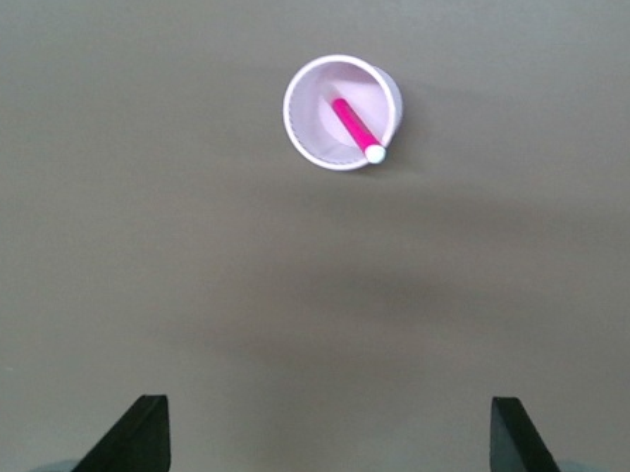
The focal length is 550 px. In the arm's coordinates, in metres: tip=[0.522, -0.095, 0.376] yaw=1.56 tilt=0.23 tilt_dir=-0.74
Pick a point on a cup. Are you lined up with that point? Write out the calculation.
Cup: pixel (313, 127)
Spot straight below the gripper: (415, 167)
Gap right in the image ≈ -0.090 m
Gap up in the image ≈ 0.043 m
Image right, in the arm's axes = (cos(yaw), sin(yaw)) = (cos(1.56), sin(1.56)) = (0.011, 1.000)
Image up, in the arm's axes = (-sin(yaw), cos(yaw)) = (-1.000, 0.011)
Move = gap right × image right + gap up × image up = -0.090 × (0.011, 1.000) + 0.043 × (-1.000, 0.011) = (-0.044, -0.090) m
Goal = tip + move = (0.522, -0.095) + (-0.044, -0.090) = (0.478, -0.185) m
Length of the move = √((-0.044)² + (-0.090)²) = 0.100 m
Lined up (within 0.02 m)? 0.100 ≥ 0.02, so no
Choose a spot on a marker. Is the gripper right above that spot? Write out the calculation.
Marker: pixel (355, 127)
Spot straight below the gripper: (415, 167)
Gap right in the image ≈ -0.044 m
Gap up in the image ≈ 0.049 m
Image right, in the arm's axes = (cos(yaw), sin(yaw)) = (cos(1.56), sin(1.56)) = (0.011, 1.000)
Image up, in the arm's axes = (-sin(yaw), cos(yaw)) = (-1.000, 0.011)
Move = gap right × image right + gap up × image up = -0.044 × (0.011, 1.000) + 0.049 × (-1.000, 0.011) = (-0.049, -0.043) m
Goal = tip + move = (0.522, -0.095) + (-0.049, -0.043) = (0.473, -0.138) m
Length of the move = √((-0.049)² + (-0.043)²) = 0.065 m
Lined up (within 0.02 m)? 0.065 ≥ 0.02, so no
